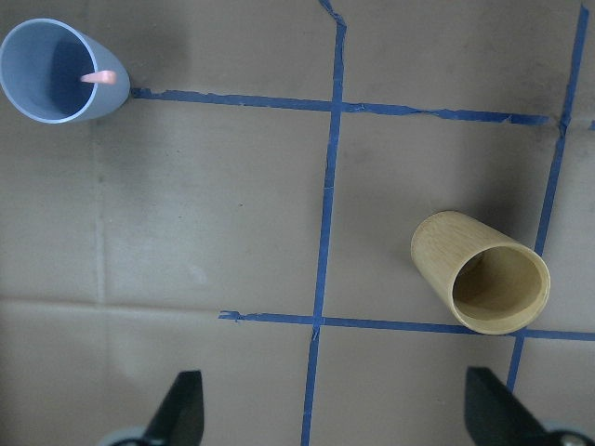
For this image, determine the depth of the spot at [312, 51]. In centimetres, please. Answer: It's roughly 42.8 cm from the lens.
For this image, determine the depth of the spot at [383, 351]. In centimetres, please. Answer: It's roughly 50.4 cm from the lens.
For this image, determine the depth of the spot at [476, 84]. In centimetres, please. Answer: It's roughly 43.5 cm from the lens.
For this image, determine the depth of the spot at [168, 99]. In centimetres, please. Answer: It's roughly 43.9 cm from the lens.
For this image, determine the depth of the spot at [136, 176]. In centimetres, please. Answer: It's roughly 45.8 cm from the lens.
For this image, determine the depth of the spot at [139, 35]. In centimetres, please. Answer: It's roughly 42.6 cm from the lens.
